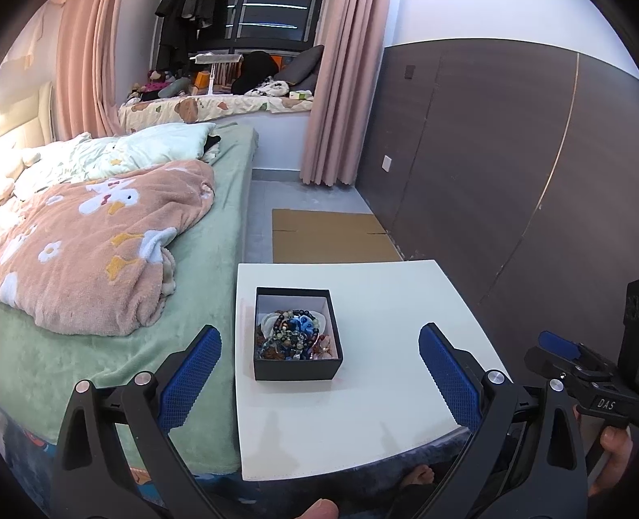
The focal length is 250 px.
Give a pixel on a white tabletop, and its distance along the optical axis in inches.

(383, 417), 10.7 in

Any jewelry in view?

Yes.

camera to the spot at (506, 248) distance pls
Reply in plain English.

Close to 26.0 in.

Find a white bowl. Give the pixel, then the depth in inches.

The camera can't see the white bowl from here.

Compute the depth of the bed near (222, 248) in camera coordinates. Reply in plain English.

Estimated at 19.4 in.

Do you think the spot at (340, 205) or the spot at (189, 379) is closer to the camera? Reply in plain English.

That's the spot at (189, 379).

